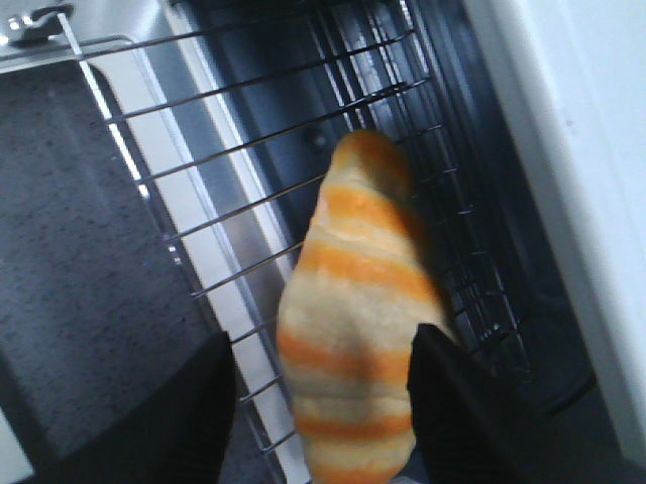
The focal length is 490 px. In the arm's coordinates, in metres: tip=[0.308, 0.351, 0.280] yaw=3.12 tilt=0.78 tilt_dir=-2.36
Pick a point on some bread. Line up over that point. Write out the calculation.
Bread: at (359, 291)
Going straight down, the gripper lands at: (148, 347)
Error right in the image: about 0.044 m
Error up in the image: about 0.020 m
Image right, in the arm's axes = (cos(yaw), sin(yaw)) = (cos(3.12), sin(3.12)) = (-1.000, 0.022)
Image up, in the arm's axes = (-sin(yaw), cos(yaw)) = (-0.022, -1.000)
Move = error right * image right + error up * image up = 0.044 * (-1.000, 0.022) + 0.020 * (-0.022, -1.000) = (-0.044, -0.019) m
Goal = tip + move = (0.308, 0.351) + (-0.044, -0.019) = (0.264, 0.332) m
Length of the move = sqrt((-0.044)^2 + (-0.019)^2) = 0.048 m
Lined up already (within 0.02 m)? 0.048 >= 0.02, so no
